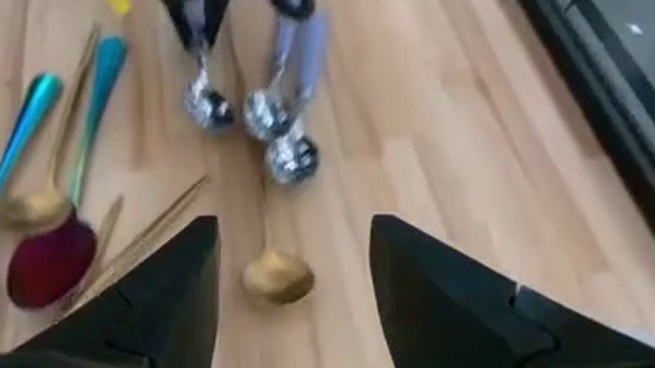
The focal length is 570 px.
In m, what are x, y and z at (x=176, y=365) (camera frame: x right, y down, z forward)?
(-0.018, 0.021, 0.066)

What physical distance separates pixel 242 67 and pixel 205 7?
5.0 cm

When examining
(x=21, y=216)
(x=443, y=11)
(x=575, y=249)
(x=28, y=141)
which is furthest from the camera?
(x=443, y=11)

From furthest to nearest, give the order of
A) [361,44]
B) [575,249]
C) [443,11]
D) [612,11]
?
[612,11] > [443,11] > [361,44] > [575,249]

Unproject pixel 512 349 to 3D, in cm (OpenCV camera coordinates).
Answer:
(2.0, 1.8, 6.7)

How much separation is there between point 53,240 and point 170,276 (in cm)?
23.9

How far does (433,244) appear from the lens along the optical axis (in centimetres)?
9.6

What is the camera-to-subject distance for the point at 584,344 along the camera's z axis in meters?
0.067

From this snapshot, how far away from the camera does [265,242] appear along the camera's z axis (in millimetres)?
328

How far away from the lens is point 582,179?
0.396 m

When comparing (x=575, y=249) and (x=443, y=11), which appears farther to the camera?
(x=443, y=11)

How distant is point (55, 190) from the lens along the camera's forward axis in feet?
1.030

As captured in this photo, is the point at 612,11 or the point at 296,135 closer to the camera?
the point at 296,135

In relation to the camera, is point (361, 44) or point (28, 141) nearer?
point (28, 141)

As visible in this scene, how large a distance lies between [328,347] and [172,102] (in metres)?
0.182

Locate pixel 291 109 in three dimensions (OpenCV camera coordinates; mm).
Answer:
(-24, -49, 373)

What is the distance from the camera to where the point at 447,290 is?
0.081 metres

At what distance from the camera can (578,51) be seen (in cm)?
43.7

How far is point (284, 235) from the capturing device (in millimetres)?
333

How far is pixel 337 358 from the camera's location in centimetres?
30.3

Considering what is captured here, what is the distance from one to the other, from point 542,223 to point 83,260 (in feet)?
0.890

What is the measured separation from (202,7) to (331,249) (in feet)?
0.580

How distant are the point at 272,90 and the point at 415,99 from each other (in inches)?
4.00
